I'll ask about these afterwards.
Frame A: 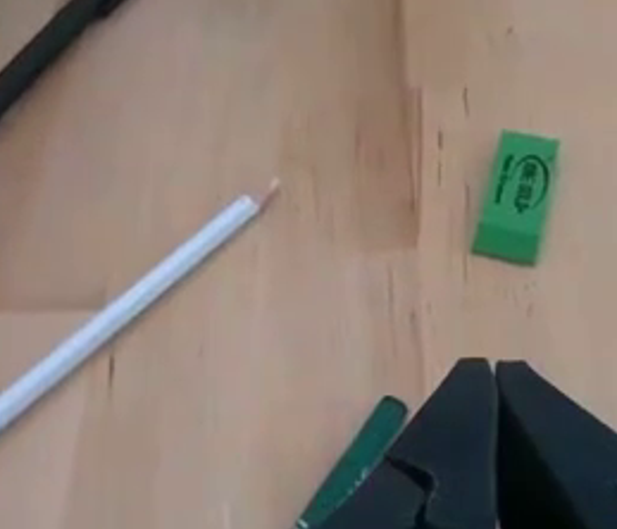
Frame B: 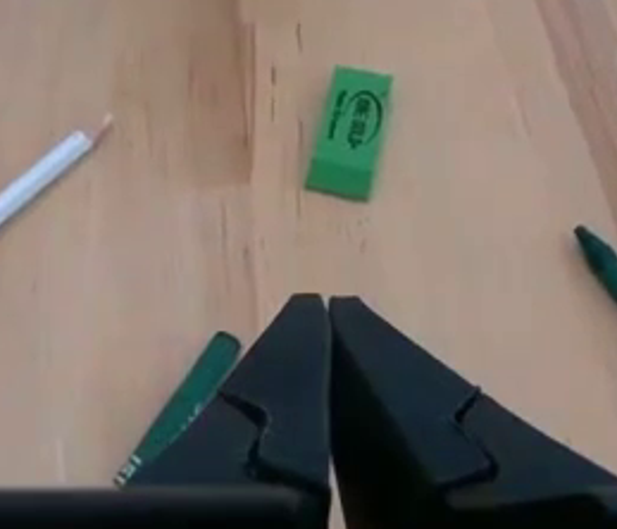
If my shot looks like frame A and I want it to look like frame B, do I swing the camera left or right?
right
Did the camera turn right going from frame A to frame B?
yes
